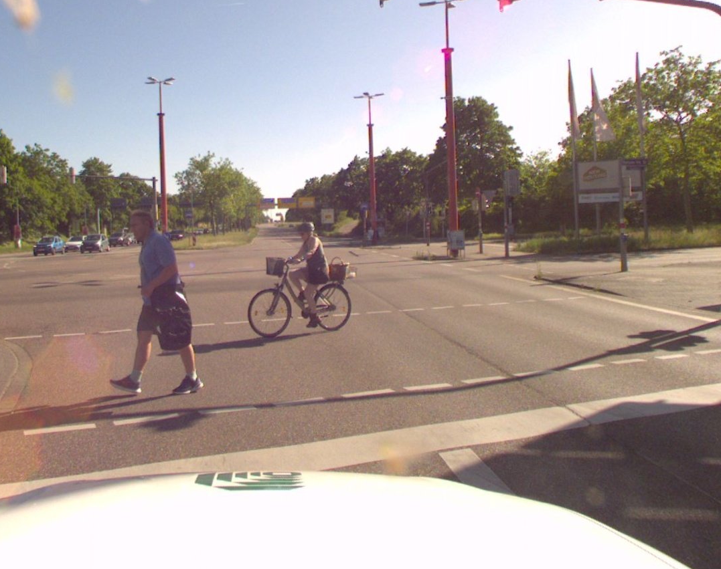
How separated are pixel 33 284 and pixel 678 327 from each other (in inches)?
643

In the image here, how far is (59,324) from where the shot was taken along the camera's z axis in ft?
34.4

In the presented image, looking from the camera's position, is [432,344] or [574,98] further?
[574,98]

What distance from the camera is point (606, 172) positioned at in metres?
36.8

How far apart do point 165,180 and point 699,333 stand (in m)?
41.3

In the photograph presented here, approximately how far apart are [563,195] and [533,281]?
2276 inches

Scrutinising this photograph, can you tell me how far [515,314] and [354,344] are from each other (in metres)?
4.11

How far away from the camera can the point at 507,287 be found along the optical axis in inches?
668

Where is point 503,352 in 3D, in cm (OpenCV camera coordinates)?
(166, 78, 857)

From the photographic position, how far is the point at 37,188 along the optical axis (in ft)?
231

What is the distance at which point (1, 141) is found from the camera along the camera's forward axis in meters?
59.9

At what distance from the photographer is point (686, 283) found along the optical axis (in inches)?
685

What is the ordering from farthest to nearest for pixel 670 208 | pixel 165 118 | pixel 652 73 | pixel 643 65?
pixel 670 208, pixel 165 118, pixel 652 73, pixel 643 65

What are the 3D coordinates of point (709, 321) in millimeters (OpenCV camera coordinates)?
(5261, 505, 11433)

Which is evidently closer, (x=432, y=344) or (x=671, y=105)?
(x=432, y=344)

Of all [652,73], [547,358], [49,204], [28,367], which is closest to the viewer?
[28,367]

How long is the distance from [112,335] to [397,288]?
856 centimetres

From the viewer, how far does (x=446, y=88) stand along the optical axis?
3253 centimetres

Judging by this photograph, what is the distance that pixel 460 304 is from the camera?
13358mm

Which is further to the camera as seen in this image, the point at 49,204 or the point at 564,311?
the point at 49,204

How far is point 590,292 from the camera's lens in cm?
1575

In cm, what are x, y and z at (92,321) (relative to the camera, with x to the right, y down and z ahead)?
(-479, 65, 1094)

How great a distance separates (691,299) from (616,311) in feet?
8.10
